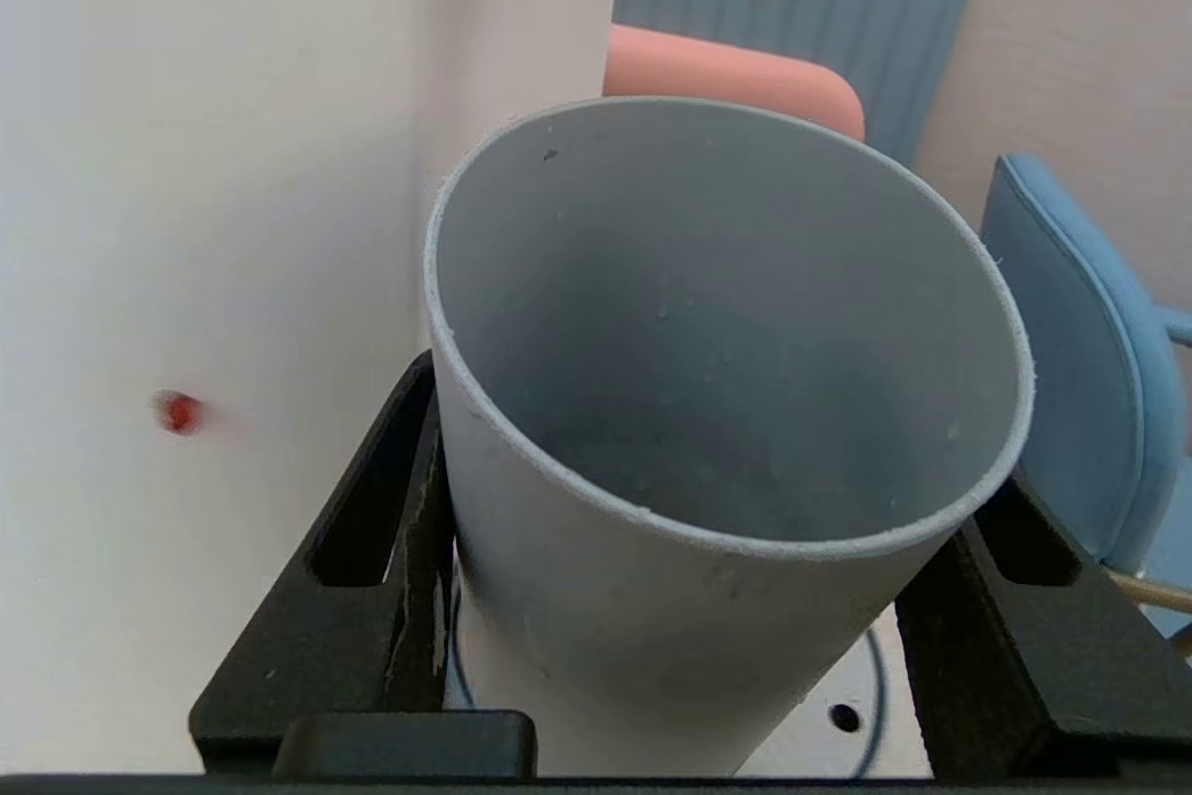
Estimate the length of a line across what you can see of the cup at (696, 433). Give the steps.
True size: about 7.3 cm
Edge pixels: (446, 456), (1031, 404)
Size in pixels = sqrt((1031 - 446)^2 + (456 - 404)^2) = 587 px
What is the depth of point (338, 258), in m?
0.139
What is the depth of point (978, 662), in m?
0.090
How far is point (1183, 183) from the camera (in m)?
1.056
